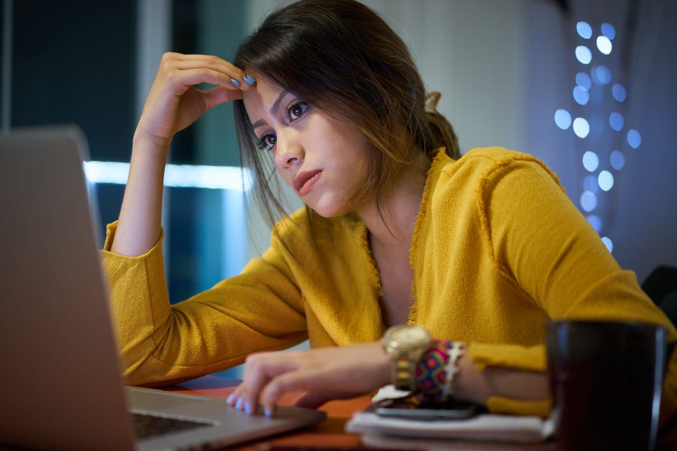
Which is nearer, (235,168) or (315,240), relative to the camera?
(315,240)

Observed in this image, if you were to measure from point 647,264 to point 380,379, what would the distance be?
2.16m

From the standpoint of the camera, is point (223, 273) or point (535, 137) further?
point (223, 273)

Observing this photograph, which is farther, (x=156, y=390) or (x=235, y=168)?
(x=235, y=168)

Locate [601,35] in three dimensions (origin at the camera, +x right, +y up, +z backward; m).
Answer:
(1.02, 0.74, -2.53)

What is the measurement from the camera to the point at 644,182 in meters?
2.49

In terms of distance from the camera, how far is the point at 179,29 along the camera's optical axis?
129 inches

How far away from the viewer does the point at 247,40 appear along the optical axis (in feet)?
4.02

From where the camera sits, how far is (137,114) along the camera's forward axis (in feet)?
10.6

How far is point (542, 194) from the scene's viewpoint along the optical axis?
84cm

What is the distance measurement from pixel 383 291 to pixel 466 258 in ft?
1.02

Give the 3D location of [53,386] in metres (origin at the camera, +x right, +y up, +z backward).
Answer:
(-0.23, -0.13, -0.52)

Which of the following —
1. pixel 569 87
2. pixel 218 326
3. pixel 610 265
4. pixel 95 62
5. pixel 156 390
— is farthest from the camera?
pixel 95 62

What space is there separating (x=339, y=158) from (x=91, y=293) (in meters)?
0.66

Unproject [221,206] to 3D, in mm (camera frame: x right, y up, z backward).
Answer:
(-607, 99, -3357)

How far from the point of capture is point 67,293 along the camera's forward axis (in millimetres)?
495

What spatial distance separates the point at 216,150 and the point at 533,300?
265 centimetres

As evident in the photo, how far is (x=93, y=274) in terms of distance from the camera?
1.58 ft

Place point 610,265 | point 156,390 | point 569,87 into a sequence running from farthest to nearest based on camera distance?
point 569,87, point 156,390, point 610,265

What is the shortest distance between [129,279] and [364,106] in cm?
50

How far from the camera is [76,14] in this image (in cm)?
319

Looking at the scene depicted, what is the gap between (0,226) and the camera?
52cm

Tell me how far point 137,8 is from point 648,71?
2.37 m
